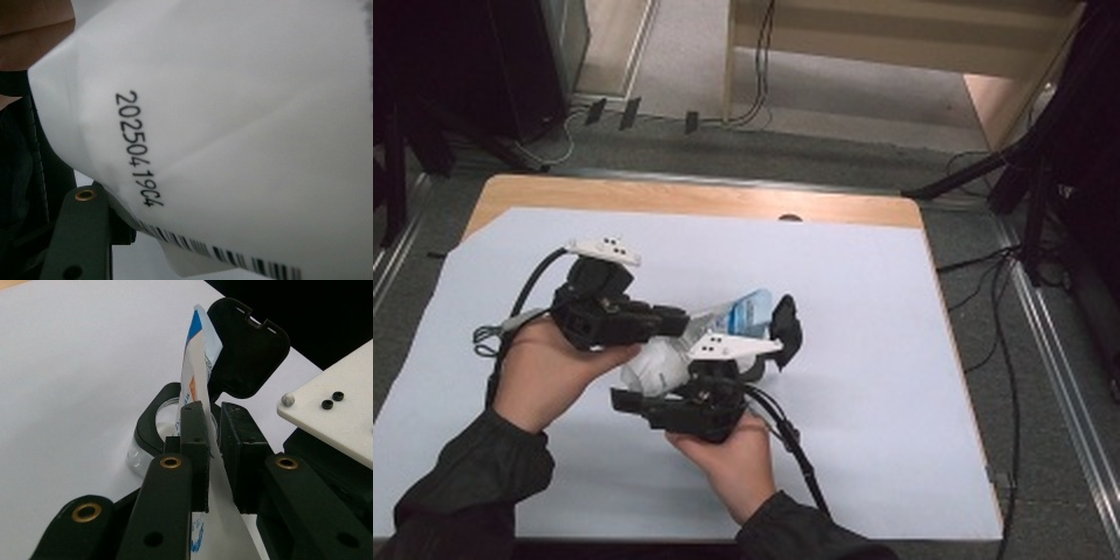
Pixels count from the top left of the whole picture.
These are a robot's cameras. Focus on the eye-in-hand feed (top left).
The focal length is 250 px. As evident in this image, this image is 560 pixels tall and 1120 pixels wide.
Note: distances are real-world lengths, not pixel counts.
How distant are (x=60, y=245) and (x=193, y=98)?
0.163 ft

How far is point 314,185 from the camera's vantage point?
0.052 metres

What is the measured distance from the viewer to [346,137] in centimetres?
4.9

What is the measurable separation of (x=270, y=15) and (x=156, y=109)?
0.030 m

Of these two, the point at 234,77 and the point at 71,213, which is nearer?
the point at 234,77

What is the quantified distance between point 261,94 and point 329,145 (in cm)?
1.5

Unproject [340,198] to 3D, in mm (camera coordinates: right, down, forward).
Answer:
(29, 11, 52)

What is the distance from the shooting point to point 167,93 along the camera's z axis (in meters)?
0.057

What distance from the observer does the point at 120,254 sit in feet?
0.777

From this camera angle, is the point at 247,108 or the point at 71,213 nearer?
the point at 247,108

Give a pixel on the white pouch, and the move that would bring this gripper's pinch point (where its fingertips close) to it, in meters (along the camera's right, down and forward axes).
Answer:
[263, 133], offset (0.018, -0.008, -0.060)

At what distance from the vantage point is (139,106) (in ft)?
0.195

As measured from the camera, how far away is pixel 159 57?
56mm

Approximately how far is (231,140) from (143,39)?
0.030 meters

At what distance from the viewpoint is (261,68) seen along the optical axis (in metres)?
0.051

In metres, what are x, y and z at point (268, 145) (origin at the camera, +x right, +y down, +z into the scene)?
(0.016, 0.001, 0.053)

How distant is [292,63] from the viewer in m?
0.049
